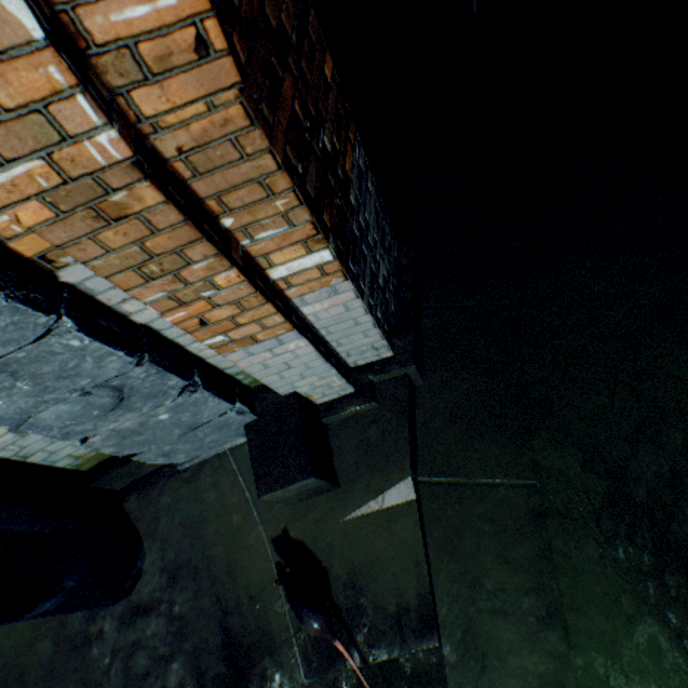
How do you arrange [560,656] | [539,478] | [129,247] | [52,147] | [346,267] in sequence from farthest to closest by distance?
[539,478], [560,656], [346,267], [129,247], [52,147]

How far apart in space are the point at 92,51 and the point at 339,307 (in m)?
1.52

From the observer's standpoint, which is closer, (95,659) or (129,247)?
(129,247)

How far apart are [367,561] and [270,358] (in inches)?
55.0

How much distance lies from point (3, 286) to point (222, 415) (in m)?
1.37

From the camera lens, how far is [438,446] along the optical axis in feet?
10.3

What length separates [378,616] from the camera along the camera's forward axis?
2794 mm

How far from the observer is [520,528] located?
2.90 m

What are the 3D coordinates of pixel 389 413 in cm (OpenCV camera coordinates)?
(29, 41, 298)

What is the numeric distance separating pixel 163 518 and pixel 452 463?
185 centimetres

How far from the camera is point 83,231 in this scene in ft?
4.27

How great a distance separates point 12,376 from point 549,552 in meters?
2.80

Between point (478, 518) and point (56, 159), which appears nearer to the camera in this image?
point (56, 159)

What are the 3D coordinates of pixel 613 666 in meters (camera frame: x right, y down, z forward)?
(1.42, 1.68, 2.68)

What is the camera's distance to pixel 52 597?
2.57 metres

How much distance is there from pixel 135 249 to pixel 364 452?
6.36ft

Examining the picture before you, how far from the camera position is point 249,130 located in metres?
1.30

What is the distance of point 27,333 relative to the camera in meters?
1.51

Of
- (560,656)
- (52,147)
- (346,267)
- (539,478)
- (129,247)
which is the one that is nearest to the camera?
(52,147)

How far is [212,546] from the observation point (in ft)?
10.1

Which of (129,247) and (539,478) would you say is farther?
(539,478)

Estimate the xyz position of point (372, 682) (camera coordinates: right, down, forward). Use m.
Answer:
(0.16, 1.84, 2.80)

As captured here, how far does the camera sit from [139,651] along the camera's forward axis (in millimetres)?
3079
